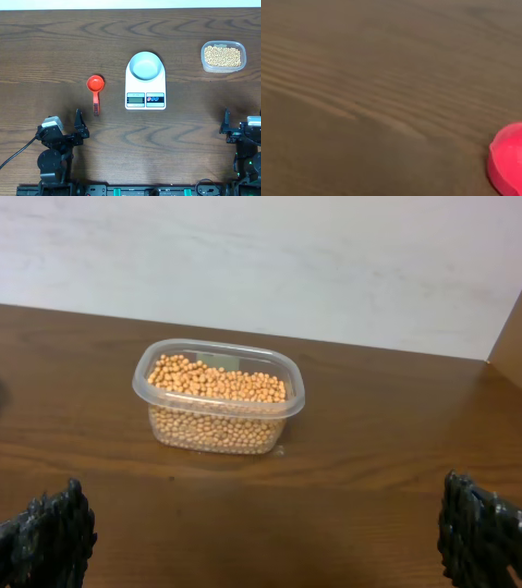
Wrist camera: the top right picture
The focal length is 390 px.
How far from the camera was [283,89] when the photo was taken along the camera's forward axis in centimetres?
35.4

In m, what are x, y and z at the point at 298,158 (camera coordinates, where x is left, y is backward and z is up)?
(0.066, -0.299, -0.044)

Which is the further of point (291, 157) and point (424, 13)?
point (424, 13)

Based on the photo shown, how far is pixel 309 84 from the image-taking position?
362 millimetres

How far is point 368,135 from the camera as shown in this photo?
322mm

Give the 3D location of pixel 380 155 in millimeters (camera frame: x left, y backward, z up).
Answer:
(7, -308, -45)

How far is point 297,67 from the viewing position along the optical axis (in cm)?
37.8

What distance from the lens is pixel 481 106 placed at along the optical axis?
1.189 feet

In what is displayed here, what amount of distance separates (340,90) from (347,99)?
14mm

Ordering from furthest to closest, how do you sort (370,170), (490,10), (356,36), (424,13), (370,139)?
(490,10)
(424,13)
(356,36)
(370,139)
(370,170)

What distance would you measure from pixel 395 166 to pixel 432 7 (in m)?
0.266

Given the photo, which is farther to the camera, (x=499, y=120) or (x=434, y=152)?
(x=499, y=120)

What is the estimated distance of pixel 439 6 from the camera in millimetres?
505

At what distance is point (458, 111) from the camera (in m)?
0.353

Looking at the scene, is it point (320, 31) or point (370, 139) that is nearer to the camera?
point (370, 139)

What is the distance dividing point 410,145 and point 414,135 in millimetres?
11

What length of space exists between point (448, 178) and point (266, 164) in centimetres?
13.2

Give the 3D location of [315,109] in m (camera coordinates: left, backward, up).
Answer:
(0.062, -0.339, -0.009)

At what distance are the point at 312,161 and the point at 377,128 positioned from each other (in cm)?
5.9

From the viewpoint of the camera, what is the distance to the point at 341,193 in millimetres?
280

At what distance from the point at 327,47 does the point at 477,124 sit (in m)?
0.173

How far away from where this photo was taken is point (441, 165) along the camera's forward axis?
0.305 meters

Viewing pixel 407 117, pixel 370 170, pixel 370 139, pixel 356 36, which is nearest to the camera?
pixel 370 170
